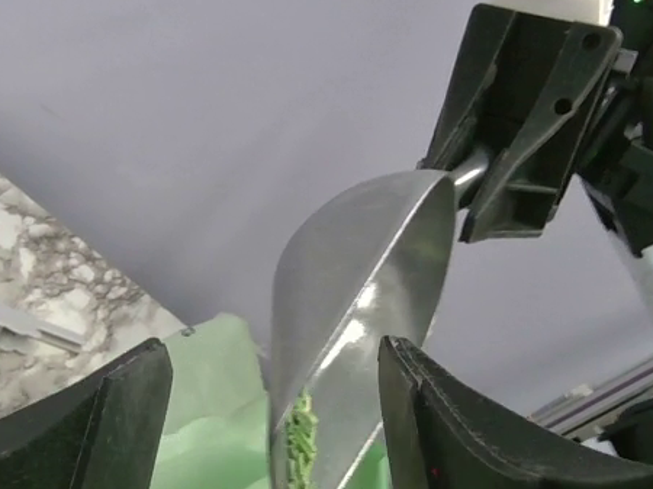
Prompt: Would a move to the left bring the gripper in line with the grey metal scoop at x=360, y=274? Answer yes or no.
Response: no

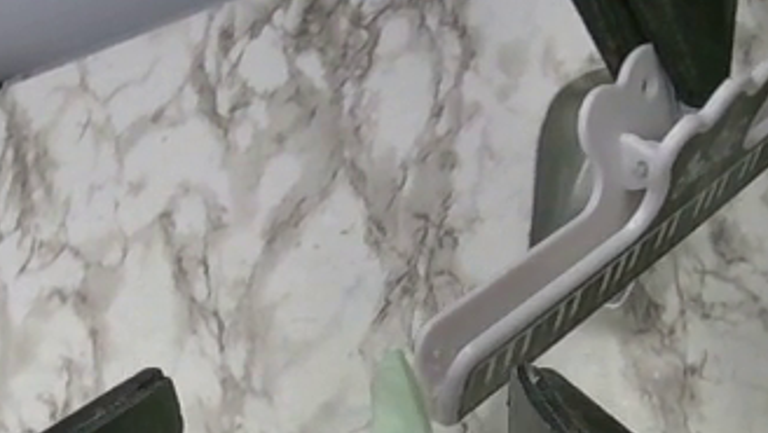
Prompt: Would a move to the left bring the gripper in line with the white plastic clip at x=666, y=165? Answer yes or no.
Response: no

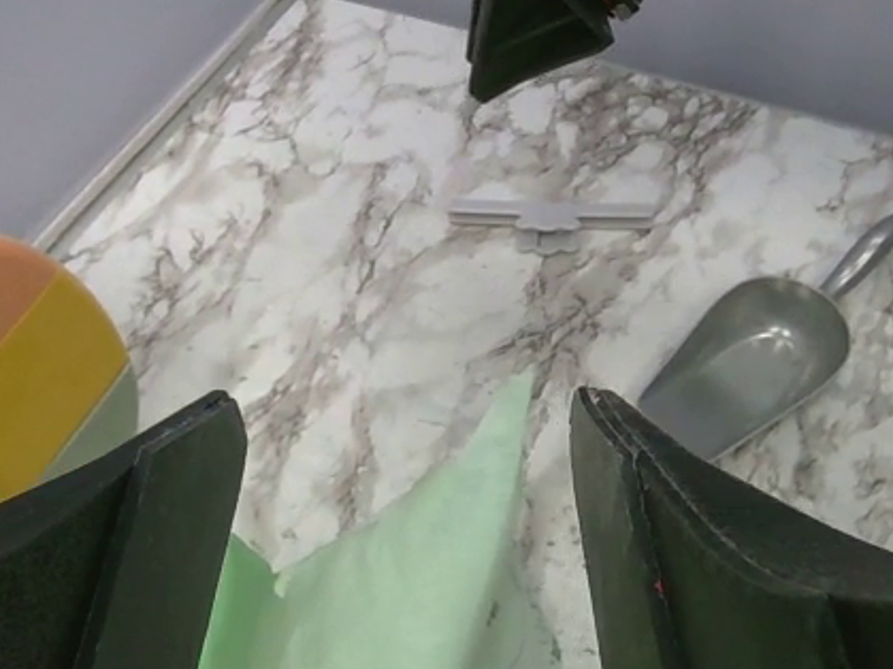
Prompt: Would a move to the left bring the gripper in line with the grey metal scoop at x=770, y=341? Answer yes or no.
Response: no

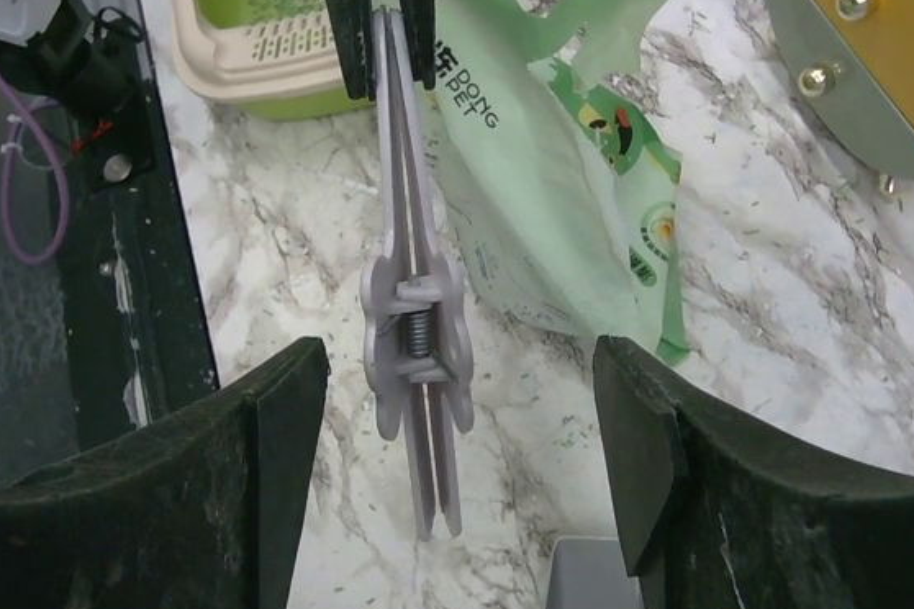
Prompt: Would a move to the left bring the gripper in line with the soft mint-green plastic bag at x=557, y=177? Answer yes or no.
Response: no

